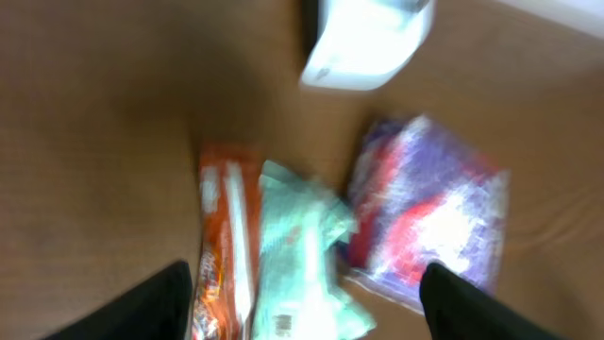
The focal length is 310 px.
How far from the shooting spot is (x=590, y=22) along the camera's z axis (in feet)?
1.735

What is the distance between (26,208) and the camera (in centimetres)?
17.2

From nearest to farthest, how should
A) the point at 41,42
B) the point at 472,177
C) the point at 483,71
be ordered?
the point at 41,42
the point at 472,177
the point at 483,71

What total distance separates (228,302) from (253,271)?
23 mm

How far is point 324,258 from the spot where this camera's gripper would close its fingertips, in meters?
0.110

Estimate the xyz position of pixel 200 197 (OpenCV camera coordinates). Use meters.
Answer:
(-0.073, 0.019, 0.214)

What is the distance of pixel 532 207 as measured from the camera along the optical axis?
39.1cm

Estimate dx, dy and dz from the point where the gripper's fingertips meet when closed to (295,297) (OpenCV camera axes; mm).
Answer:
(-5, 47, 98)

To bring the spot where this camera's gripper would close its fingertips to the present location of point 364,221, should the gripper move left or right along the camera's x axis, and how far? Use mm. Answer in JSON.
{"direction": "right", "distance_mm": 44}

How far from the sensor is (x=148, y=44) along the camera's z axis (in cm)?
21.5

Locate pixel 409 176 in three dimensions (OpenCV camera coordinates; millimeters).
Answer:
(76, 4, 222)

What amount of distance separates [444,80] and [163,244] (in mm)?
334

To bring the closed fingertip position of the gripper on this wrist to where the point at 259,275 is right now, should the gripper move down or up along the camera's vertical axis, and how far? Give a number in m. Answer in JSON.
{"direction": "down", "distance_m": 0.033}

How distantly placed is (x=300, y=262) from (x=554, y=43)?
57.2 cm

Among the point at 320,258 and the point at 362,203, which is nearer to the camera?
the point at 320,258

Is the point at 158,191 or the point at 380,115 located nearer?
the point at 158,191

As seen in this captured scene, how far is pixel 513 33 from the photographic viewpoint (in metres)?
0.442

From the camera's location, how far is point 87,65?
196mm

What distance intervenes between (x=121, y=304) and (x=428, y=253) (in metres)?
0.201

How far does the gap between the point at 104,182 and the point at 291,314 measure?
0.143 m

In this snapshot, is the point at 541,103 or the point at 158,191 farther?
the point at 541,103

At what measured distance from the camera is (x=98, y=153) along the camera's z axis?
191 mm

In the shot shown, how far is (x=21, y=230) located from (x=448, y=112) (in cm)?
38.2

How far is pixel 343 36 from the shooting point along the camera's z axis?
0.700ft

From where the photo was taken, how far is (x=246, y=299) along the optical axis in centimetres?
18.9

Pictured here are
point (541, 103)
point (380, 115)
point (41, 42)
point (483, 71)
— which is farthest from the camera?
point (541, 103)

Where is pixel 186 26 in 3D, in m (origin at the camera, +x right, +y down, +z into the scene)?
(-0.089, -0.108, 0.229)
